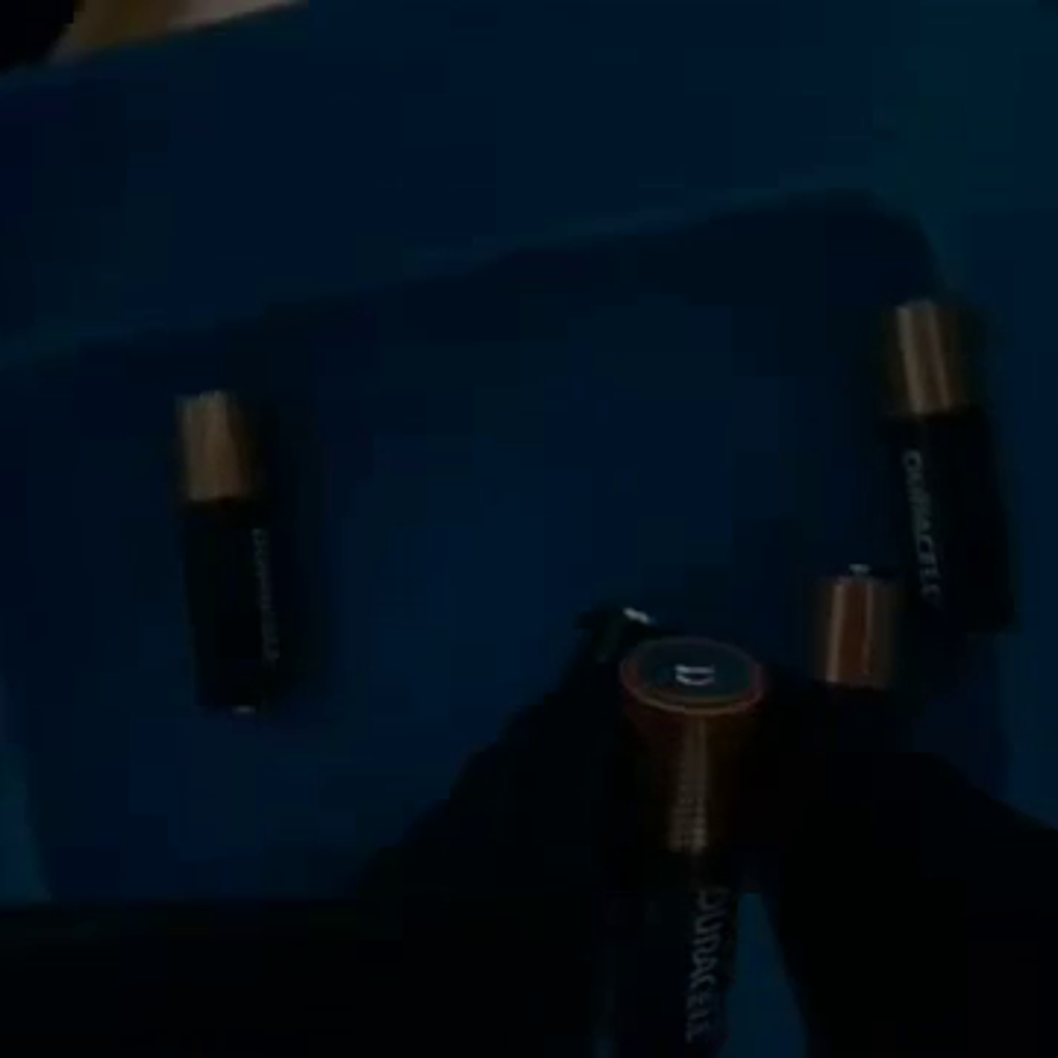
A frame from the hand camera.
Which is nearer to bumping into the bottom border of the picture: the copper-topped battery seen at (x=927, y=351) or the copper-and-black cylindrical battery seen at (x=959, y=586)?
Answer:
The copper-and-black cylindrical battery.
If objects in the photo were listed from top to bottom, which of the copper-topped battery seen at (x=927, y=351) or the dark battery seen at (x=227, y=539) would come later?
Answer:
The dark battery.
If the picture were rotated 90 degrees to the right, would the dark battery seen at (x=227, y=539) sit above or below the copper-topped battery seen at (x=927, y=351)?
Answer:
Above.
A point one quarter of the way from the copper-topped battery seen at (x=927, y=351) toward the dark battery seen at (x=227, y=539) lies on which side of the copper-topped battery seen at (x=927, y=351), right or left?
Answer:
Left.
